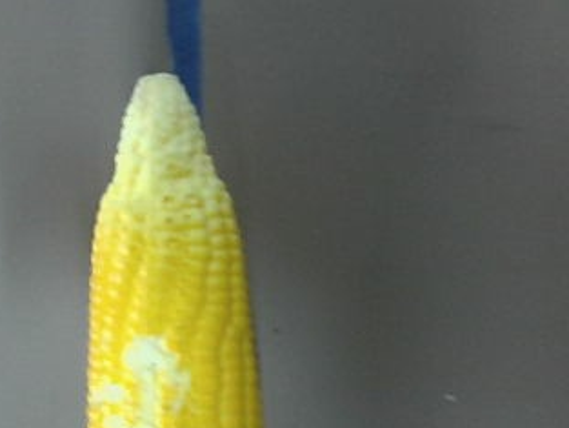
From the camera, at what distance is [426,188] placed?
235 millimetres

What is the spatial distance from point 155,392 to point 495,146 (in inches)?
4.54

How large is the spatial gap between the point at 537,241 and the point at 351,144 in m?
0.058

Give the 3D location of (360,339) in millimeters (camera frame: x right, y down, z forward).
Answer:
(21, 35, 239)

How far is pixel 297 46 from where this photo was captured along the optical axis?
0.227 m

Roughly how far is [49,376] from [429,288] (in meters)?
0.110

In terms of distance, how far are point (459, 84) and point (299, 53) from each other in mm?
44

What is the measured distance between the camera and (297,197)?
232mm

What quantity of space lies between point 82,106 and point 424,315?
0.362 ft

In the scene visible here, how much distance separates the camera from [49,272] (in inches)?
9.03

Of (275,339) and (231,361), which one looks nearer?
(231,361)

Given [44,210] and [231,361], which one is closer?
[231,361]

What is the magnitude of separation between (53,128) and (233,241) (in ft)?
0.213

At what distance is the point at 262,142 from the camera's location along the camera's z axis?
22.9 cm

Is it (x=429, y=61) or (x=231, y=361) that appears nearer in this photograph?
(x=231, y=361)

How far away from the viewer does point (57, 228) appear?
8.98 inches

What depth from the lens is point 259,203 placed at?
0.759ft

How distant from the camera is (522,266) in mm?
240

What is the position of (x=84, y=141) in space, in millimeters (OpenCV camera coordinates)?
(-54, -20, 225)

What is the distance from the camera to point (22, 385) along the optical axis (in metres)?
0.233

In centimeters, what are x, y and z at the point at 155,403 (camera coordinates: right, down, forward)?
(-2.8, 4.1, 18.2)
